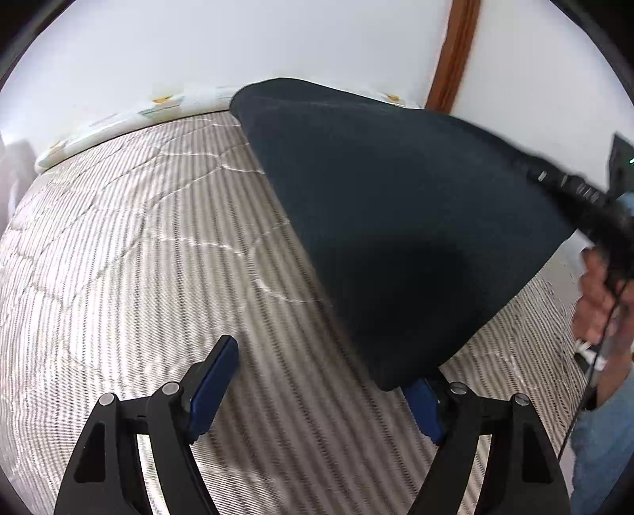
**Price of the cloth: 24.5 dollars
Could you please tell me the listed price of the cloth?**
24.5 dollars

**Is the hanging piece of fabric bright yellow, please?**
No, it is not bright yellow.

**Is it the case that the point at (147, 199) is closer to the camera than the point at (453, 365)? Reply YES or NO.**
NO

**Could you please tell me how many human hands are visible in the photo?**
There is one human hand visible.

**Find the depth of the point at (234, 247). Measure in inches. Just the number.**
6.1

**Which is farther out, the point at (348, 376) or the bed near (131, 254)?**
bed near (131, 254)

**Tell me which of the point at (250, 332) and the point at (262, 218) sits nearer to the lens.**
point at (250, 332)

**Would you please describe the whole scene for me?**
A striped, quilted surface that looks like a mattress fills much of the view, with a dark piece of fabric held above it. Black gripper jaws with blue pads reach in from the bottom edge, and a person's hand holds a black device on the right. The background is mostly white, with a strip of brown wood near the top.

